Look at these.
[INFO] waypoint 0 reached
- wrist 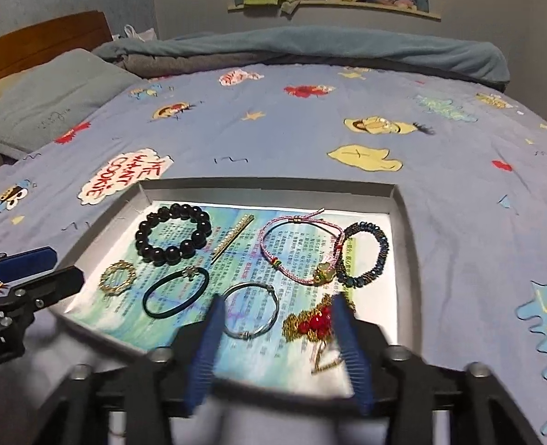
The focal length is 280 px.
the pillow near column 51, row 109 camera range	64.6 centimeters
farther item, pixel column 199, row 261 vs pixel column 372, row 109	Pixel column 372, row 109
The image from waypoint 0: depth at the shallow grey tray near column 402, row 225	21.5 centimeters
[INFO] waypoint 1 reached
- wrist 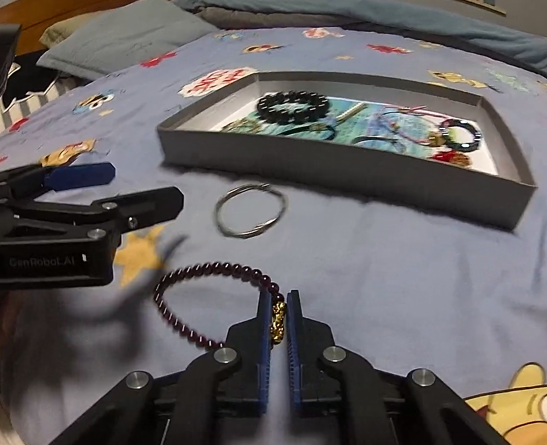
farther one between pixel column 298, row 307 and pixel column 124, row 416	Pixel column 298, row 307
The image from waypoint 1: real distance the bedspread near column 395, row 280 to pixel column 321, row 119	20.3 centimeters
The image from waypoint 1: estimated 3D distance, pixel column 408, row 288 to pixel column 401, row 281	0.5 centimeters
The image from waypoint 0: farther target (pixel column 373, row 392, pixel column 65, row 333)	Pixel column 65, row 333
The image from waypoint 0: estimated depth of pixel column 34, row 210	35.4 centimeters
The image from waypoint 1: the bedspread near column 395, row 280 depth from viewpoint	12.3 centimeters
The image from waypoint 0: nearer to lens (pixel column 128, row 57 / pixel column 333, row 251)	Pixel column 333, row 251
